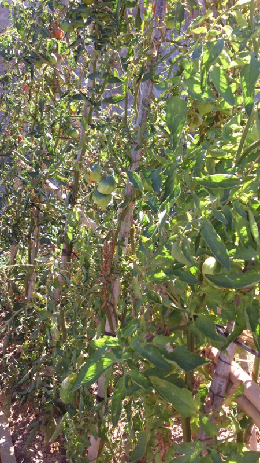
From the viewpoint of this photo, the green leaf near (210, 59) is 1.16 m away.
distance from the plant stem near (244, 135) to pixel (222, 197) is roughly 0.13 m
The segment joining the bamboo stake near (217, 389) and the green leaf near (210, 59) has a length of 0.81 m.
